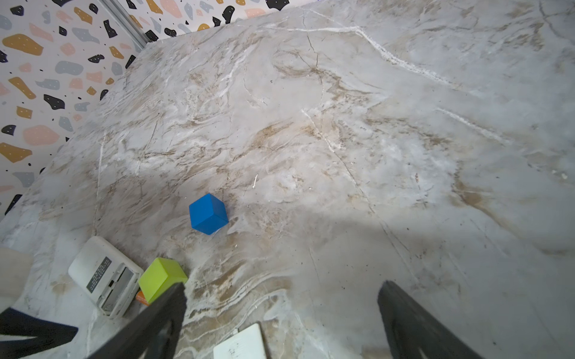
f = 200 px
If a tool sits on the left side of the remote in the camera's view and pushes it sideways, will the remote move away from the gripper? no
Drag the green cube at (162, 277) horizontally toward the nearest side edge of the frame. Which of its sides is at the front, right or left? left
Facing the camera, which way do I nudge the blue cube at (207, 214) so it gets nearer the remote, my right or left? right
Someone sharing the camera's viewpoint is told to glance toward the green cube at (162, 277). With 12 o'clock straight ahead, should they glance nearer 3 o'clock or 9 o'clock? 9 o'clock
